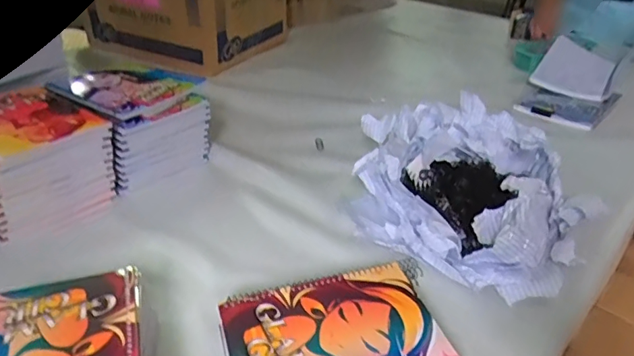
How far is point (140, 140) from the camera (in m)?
0.739
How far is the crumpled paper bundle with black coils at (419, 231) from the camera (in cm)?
67.1
